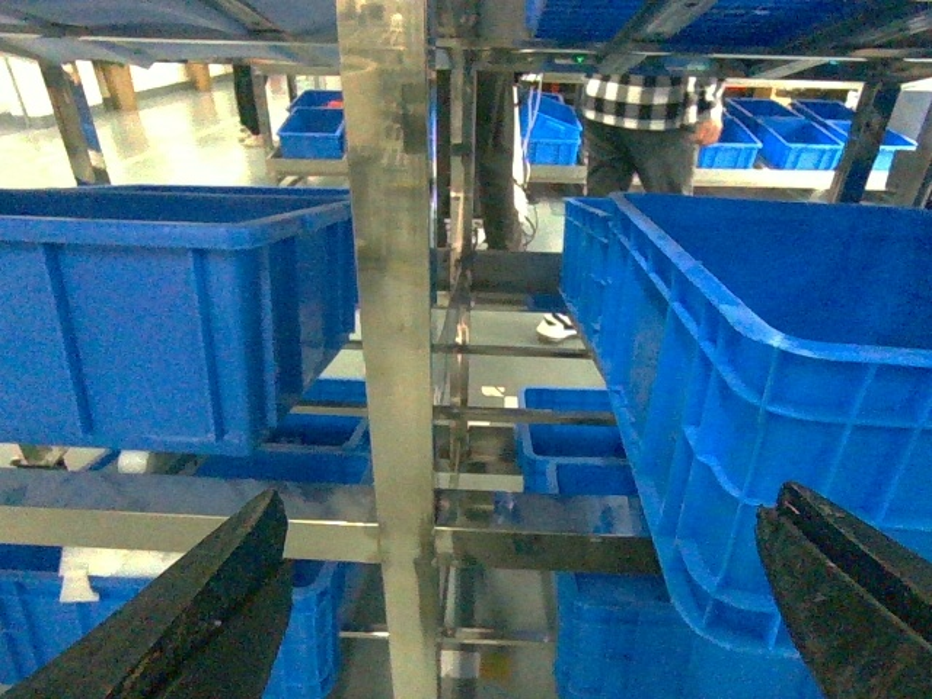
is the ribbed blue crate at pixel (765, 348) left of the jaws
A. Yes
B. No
B
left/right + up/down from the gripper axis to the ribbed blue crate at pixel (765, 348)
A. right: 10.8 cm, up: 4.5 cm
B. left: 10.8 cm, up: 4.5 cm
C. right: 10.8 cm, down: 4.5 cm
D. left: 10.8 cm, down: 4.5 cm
C
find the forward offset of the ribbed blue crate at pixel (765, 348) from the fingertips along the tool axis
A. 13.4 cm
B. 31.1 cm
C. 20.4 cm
A
